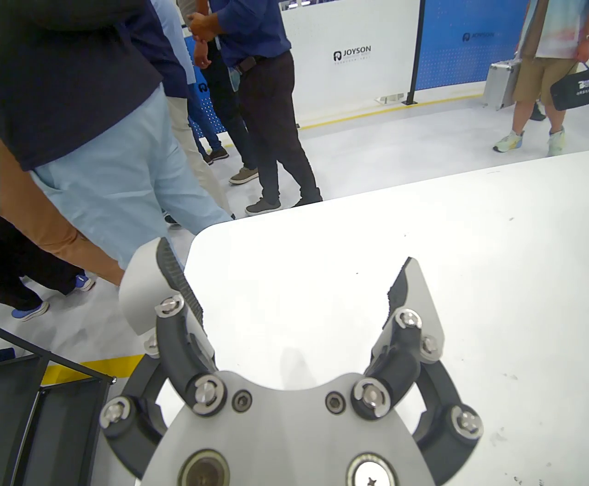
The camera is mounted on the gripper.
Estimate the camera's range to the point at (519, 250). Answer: Roughly 0.30 m from the viewpoint.
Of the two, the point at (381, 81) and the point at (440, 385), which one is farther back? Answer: It's the point at (381, 81).
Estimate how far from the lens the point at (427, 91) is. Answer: Approximately 2.39 m.
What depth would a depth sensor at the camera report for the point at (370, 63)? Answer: I'd estimate 2.12 m.
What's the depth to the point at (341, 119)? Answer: Close to 2.48 m.
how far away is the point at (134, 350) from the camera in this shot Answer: The point at (134, 350) sits about 1.08 m away.
